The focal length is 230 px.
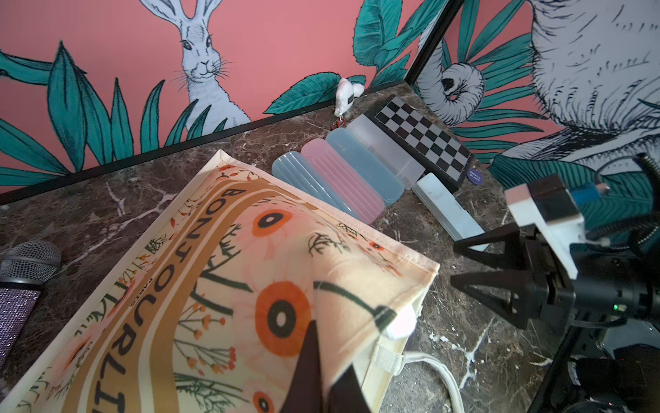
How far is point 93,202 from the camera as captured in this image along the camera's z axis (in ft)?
1.265

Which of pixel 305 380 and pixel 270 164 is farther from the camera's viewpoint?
pixel 270 164

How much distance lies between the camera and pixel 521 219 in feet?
0.748

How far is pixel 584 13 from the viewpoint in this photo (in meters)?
0.472

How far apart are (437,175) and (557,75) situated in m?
0.336

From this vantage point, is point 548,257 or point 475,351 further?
point 475,351

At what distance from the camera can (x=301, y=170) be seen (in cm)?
49.1

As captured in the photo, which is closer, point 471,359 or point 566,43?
point 471,359

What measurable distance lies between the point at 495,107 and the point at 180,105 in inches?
31.43

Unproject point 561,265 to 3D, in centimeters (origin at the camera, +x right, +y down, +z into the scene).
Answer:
(23.2, 6.0, 22.6)

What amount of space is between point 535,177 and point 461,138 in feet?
0.741

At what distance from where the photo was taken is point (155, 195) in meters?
0.414

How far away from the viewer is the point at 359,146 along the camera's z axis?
565mm

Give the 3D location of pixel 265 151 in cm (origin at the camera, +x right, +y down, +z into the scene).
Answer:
(-13.0, -10.1, 51.4)

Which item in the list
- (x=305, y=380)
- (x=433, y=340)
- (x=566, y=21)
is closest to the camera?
(x=305, y=380)

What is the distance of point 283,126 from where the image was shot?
0.561 metres

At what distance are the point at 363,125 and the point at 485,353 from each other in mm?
511

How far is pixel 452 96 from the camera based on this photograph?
74.2 centimetres

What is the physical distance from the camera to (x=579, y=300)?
0.222 metres

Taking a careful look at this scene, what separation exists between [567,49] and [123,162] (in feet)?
3.133

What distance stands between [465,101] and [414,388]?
728mm

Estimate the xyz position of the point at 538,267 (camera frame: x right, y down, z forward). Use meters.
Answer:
(0.222, 0.065, 0.238)

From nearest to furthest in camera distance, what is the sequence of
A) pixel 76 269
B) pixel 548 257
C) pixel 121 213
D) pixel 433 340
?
pixel 548 257 → pixel 76 269 → pixel 121 213 → pixel 433 340
